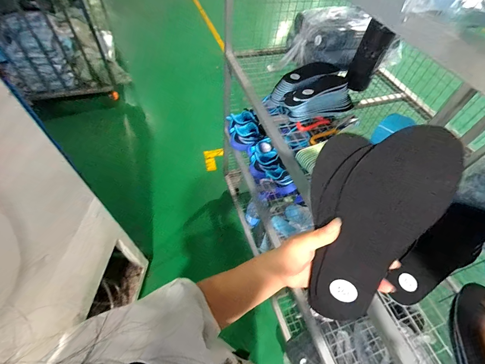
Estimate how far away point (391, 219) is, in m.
0.23
